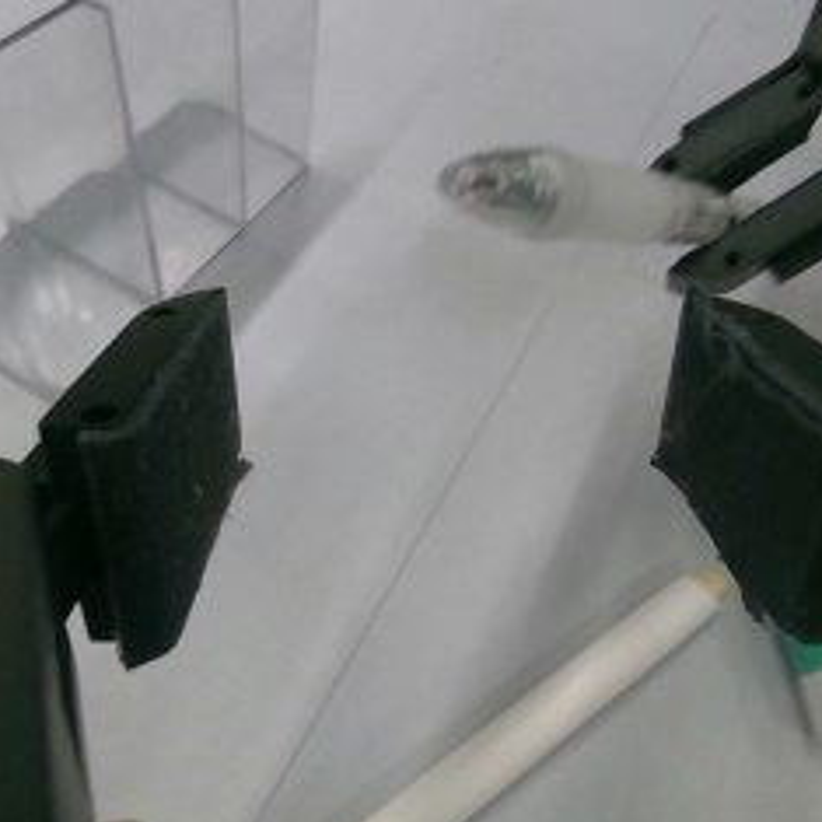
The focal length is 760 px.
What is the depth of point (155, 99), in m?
0.177
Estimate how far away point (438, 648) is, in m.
0.190
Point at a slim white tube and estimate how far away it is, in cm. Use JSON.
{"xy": [491, 760], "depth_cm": 16.9}
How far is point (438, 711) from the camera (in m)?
0.182
